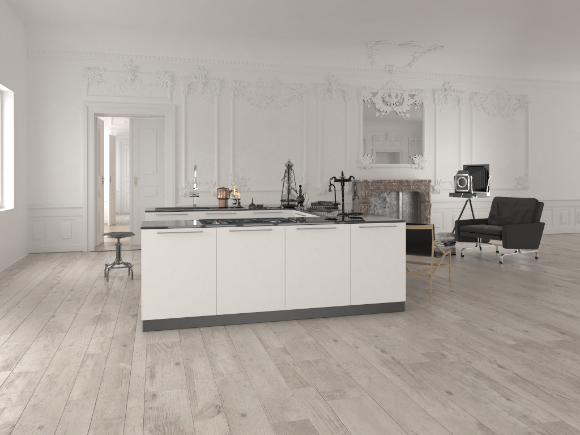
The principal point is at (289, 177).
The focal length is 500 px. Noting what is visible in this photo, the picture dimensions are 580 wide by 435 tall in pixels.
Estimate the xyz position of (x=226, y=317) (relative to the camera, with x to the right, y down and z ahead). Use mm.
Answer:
(-560, 1231, 4402)

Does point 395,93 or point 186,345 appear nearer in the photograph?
point 186,345

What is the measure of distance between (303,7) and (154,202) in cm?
462

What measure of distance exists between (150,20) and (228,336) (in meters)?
5.78

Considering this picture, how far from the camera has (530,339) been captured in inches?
158

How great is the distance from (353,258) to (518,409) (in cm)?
208

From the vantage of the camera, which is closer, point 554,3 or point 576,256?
point 554,3

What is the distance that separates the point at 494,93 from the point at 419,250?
21.1 feet

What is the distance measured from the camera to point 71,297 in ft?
17.7

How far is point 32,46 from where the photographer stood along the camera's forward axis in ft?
27.8

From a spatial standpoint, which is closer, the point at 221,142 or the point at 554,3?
the point at 554,3

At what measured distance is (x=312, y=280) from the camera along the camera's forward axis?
15.1ft

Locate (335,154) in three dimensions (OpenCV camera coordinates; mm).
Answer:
(904, -458, 9932)

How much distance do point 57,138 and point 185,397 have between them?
22.5 ft

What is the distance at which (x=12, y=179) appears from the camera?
7.62m

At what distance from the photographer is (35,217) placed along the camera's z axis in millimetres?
8509

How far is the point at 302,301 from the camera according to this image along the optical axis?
4571mm

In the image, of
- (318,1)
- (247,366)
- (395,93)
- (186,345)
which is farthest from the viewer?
(395,93)

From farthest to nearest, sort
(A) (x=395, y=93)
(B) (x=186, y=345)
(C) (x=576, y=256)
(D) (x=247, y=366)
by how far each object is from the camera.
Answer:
(A) (x=395, y=93) > (C) (x=576, y=256) > (B) (x=186, y=345) > (D) (x=247, y=366)

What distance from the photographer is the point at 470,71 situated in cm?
1068

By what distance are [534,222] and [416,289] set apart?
3.22 m

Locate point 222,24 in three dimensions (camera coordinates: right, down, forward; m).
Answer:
(-1.11, -2.53, 8.28)

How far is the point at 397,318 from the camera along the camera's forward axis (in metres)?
4.63
